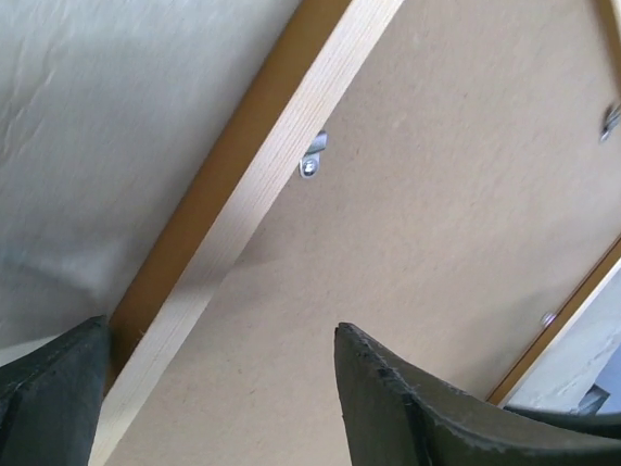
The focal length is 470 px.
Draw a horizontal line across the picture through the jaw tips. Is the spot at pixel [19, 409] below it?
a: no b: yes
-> b
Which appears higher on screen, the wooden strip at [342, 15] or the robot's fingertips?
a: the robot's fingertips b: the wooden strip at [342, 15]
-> b
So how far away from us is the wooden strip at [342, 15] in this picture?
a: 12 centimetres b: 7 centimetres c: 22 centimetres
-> a
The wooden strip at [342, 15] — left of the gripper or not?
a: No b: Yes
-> a
